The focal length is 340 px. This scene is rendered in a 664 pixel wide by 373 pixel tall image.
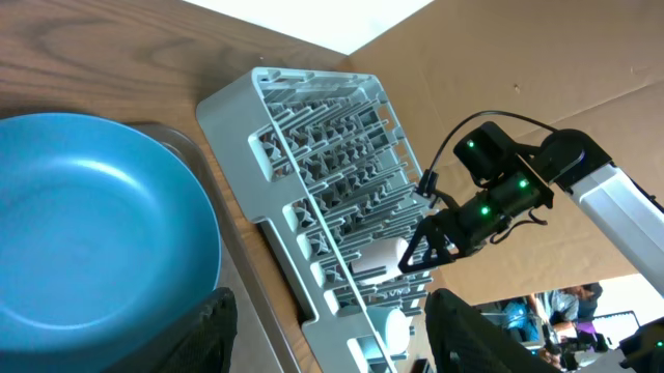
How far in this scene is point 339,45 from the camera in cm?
91.9

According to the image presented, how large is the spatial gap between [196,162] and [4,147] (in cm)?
17.3

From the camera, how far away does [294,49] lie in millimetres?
741

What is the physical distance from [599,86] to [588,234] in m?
0.35

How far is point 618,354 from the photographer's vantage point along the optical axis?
0.40m

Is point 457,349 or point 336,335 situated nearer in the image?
point 457,349

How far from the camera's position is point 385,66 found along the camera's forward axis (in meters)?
0.97

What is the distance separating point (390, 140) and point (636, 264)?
0.54m

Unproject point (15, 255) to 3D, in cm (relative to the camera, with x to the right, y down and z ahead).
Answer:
(-22.9, 4.9, 24.0)

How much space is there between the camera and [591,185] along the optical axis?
15.26 inches

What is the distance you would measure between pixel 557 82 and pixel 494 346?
3.040ft

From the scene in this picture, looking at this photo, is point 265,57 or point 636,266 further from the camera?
point 265,57

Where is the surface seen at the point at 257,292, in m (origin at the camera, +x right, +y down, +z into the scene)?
(-0.092, 0.126, 0.402)

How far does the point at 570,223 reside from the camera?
32.94 inches

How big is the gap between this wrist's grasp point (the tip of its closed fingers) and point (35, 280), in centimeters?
26.6

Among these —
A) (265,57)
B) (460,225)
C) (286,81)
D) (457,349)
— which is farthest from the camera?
(265,57)

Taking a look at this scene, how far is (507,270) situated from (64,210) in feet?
3.20

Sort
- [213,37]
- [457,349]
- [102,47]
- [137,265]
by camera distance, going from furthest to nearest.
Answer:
[213,37], [102,47], [137,265], [457,349]

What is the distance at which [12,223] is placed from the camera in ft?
0.80

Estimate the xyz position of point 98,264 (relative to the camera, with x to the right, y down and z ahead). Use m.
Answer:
(-0.198, 0.065, 0.280)

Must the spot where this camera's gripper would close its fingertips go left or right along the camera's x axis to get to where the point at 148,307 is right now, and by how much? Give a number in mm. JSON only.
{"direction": "left", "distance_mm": 163}

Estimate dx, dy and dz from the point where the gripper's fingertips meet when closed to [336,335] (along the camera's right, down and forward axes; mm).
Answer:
(3, 149, 320)

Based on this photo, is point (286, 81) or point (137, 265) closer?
point (137, 265)

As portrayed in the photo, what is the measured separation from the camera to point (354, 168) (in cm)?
55.3

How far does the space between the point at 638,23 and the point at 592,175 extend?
0.57 metres

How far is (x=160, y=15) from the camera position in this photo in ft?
1.47

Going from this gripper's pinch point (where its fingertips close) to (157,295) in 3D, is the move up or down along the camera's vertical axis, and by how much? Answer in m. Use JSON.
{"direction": "down", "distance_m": 0.065}
